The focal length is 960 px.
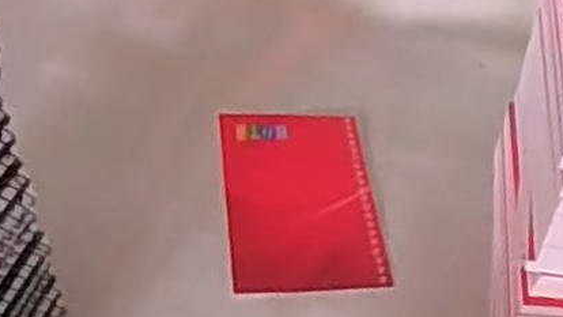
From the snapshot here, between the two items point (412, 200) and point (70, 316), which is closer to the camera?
point (70, 316)

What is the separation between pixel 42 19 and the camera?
0.590 metres

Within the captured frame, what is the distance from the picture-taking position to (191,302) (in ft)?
1.529

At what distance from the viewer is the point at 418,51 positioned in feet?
1.963

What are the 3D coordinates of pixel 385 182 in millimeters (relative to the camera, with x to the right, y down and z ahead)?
(57, 13, 522)

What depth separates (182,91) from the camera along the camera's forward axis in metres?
0.561

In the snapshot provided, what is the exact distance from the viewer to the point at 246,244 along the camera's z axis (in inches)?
19.13

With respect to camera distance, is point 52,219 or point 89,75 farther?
point 89,75

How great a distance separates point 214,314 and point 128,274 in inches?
1.93

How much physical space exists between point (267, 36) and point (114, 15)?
9.5cm

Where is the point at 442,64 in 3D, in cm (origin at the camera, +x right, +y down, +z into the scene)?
(9.9, -5.8, 58.7)

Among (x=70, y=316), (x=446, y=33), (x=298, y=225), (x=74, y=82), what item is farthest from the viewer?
(x=446, y=33)

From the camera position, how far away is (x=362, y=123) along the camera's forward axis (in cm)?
55.4

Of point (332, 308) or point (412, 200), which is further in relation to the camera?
point (412, 200)

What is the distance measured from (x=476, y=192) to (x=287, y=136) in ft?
0.361

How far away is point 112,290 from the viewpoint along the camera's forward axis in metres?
0.469

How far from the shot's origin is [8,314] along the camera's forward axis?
40.2 cm

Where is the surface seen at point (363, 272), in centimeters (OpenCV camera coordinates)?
(4.1, 5.7, 48.0)

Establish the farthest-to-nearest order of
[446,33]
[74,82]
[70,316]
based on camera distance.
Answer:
1. [446,33]
2. [74,82]
3. [70,316]

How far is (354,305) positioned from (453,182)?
0.323ft

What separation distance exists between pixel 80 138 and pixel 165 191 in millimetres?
56

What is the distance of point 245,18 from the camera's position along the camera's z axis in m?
0.621

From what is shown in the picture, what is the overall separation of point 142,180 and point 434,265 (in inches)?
6.29
